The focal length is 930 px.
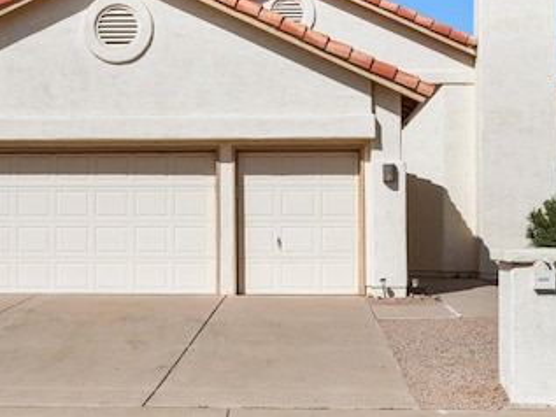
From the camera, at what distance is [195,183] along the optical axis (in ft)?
48.1

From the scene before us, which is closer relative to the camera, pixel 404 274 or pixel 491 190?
pixel 404 274

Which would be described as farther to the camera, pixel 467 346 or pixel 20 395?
pixel 467 346

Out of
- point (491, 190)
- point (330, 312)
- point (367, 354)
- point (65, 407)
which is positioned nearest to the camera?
point (65, 407)

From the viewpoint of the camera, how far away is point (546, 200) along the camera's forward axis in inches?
689

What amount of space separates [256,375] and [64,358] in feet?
7.57

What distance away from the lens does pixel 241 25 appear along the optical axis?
14.3 m

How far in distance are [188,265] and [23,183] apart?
2.91 meters

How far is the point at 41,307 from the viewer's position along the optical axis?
13247 mm

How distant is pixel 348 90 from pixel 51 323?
18.6 ft

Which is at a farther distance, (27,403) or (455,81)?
(455,81)

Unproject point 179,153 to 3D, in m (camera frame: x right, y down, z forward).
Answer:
(-1.55, -0.87, 14.69)

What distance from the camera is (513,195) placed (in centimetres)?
1756

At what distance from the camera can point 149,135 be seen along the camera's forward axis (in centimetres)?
1417

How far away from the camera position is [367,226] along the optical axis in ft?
47.2

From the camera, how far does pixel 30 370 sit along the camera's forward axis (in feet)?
31.9

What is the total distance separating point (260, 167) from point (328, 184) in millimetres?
1113

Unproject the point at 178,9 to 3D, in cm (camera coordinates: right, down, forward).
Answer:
(-154, -306, 1431)

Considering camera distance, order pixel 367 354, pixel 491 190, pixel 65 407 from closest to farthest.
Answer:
pixel 65 407
pixel 367 354
pixel 491 190

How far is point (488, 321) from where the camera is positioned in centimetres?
1230

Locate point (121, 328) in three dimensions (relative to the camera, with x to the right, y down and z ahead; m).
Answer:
(-1.98, 1.52, 11.80)

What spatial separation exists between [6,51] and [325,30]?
6.97m

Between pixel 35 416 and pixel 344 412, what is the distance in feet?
8.75
